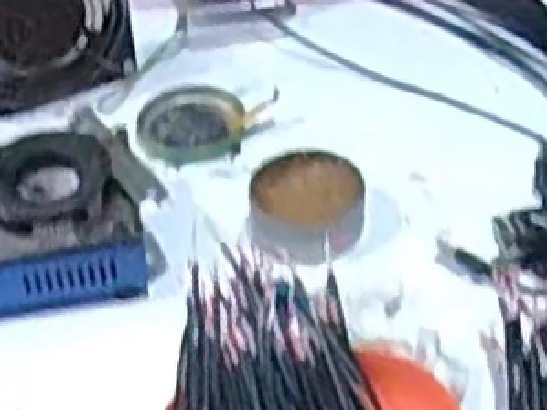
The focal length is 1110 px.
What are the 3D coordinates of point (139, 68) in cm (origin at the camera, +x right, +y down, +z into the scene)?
(-8.8, -9.0, 72.7)

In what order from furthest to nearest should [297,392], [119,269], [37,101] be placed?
[37,101], [119,269], [297,392]

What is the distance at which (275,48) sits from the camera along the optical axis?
0.739 meters

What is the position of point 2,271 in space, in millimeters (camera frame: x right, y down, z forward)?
(-138, 34, 562)

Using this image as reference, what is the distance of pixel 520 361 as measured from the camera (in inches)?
19.78

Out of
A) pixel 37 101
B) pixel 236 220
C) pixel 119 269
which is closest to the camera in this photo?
pixel 119 269

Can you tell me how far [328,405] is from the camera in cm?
49.7

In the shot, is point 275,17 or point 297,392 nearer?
point 297,392

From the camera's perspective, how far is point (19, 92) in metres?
0.700

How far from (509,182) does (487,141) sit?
0.117ft

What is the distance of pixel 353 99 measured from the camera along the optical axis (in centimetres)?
69.9

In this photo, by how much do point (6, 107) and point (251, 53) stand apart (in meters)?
0.165

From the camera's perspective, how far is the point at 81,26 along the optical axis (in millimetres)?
688

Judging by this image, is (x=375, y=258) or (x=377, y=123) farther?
(x=377, y=123)

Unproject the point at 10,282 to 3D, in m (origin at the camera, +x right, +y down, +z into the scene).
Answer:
(-0.135, 0.040, 0.565)

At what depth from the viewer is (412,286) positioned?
58.8cm

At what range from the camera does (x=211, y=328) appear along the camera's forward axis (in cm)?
51.2

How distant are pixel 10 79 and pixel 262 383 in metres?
0.301

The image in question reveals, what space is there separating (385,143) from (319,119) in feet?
0.150

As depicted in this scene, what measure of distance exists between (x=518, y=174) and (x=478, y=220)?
4.2 cm

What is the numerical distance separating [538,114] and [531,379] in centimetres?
22.5

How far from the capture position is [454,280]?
1.933 feet

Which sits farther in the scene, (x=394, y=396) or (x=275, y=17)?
(x=275, y=17)
